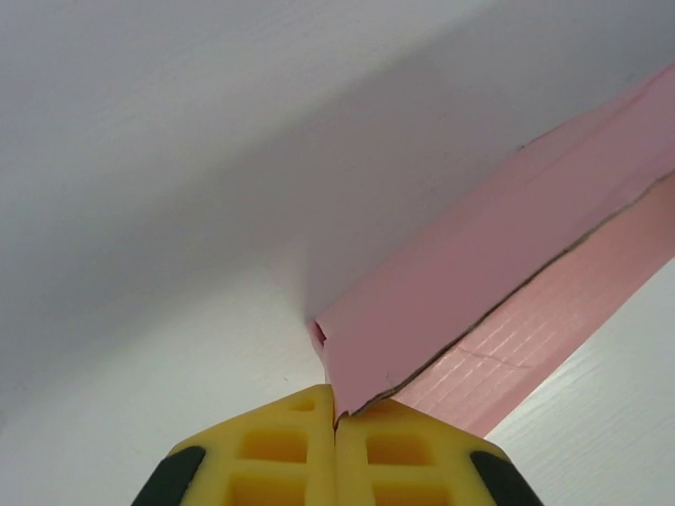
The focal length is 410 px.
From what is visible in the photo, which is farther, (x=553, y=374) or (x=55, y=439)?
(x=553, y=374)

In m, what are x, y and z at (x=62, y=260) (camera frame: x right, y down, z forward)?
(-0.129, 0.004, 0.196)

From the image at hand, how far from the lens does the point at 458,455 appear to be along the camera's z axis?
6.1 cm

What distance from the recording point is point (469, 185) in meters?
0.215

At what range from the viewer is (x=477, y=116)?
218 mm

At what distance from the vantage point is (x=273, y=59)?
21.0 cm

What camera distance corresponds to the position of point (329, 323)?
7.70 inches

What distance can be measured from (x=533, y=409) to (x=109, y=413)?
0.688 feet

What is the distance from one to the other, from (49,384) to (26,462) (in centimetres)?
3.6

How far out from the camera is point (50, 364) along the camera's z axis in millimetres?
192

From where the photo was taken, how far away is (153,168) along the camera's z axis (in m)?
0.202

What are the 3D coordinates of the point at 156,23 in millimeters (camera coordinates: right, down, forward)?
(-89, -115, 206)

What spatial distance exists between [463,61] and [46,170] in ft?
0.714

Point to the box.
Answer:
(496, 274)

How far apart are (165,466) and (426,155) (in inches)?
7.45

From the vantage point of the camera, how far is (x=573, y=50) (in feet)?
0.737
